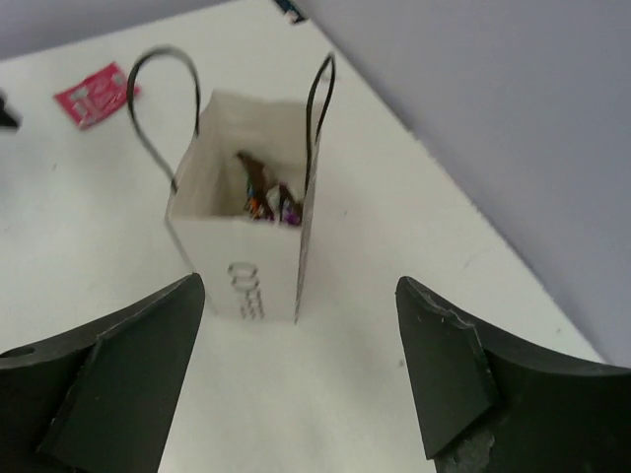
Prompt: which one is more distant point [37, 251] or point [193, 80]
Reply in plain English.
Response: I'd go with point [193, 80].

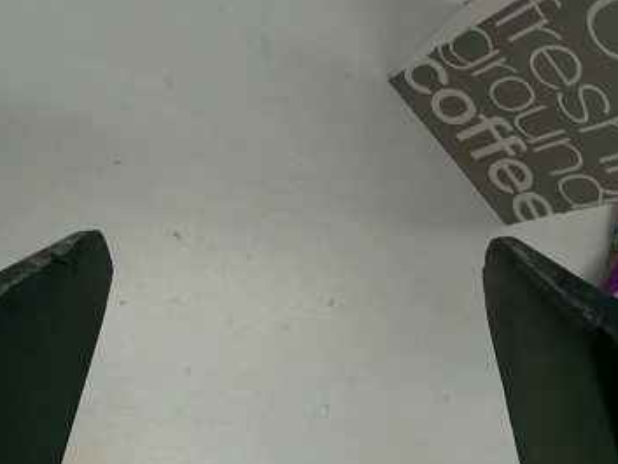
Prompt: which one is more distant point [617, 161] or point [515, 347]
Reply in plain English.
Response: I'd go with point [617, 161].

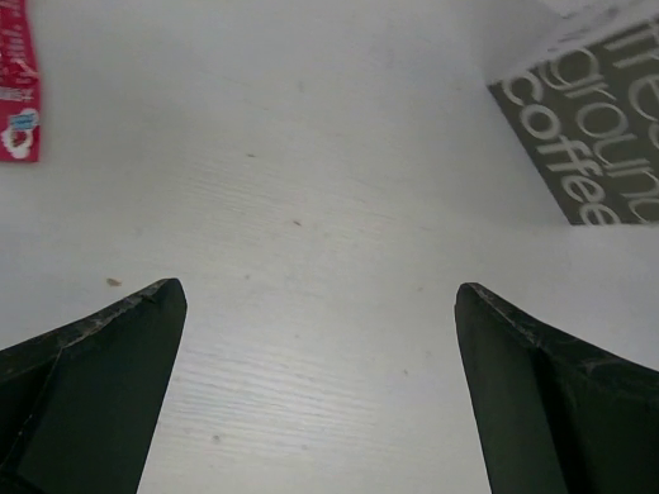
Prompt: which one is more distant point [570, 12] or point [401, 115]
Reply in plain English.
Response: I'd go with point [570, 12].

